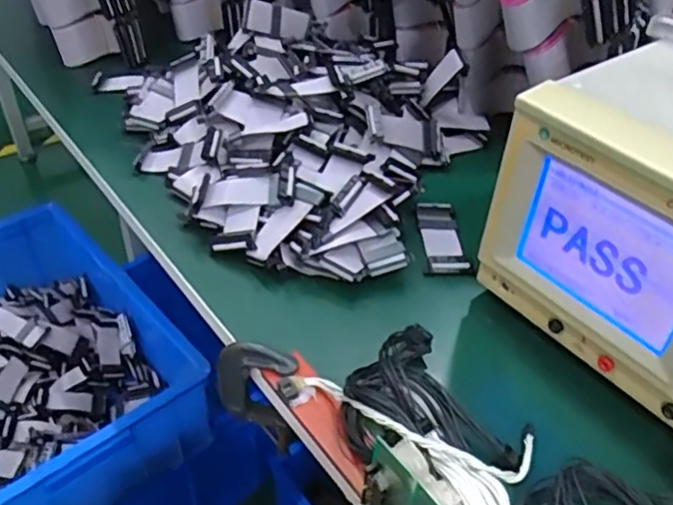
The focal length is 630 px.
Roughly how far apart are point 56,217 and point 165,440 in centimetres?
47.7

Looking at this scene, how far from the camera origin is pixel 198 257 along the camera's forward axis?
0.573m

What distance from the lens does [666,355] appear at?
402 mm

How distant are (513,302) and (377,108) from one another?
24.9 cm

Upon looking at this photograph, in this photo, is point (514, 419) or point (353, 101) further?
point (353, 101)

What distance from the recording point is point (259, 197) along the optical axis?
565mm

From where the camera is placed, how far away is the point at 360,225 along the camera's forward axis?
21.22 inches

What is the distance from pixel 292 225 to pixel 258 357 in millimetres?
133

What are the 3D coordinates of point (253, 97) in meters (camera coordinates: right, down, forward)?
(-0.085, -0.159, 0.646)

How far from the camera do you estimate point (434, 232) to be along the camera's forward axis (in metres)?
0.596

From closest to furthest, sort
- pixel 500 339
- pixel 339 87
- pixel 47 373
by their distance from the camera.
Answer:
pixel 500 339 < pixel 339 87 < pixel 47 373

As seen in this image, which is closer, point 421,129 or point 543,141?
point 543,141

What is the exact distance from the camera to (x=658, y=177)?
358mm

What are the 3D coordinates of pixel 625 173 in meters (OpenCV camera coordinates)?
(0.172, -0.047, 0.377)

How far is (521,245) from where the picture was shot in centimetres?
47.1

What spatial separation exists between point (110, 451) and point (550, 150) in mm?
633

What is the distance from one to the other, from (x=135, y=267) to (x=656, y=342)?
3.342ft

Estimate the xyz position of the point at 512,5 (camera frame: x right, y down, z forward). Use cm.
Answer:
(15.1, -21.1, 54.0)

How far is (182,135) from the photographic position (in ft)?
2.233

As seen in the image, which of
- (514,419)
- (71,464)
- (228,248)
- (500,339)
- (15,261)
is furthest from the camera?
(15,261)

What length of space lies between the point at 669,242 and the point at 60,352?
87.9cm

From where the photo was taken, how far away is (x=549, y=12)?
1.837 feet

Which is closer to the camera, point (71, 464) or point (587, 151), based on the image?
point (587, 151)
